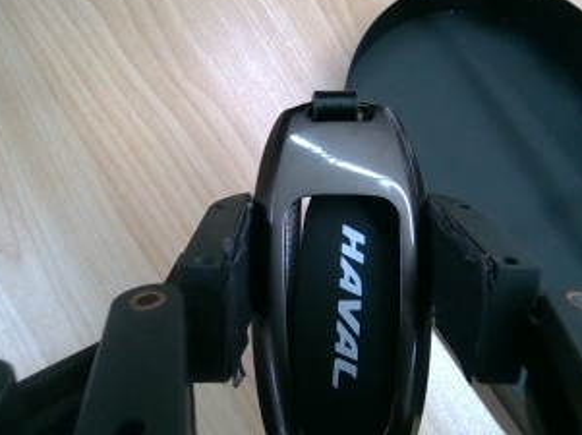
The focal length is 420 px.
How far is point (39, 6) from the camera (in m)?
0.24
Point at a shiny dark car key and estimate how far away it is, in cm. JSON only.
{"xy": [341, 327], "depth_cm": 8.5}
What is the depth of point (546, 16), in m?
0.24
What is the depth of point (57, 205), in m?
0.22
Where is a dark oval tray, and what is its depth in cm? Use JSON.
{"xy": [552, 140], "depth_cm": 23.8}
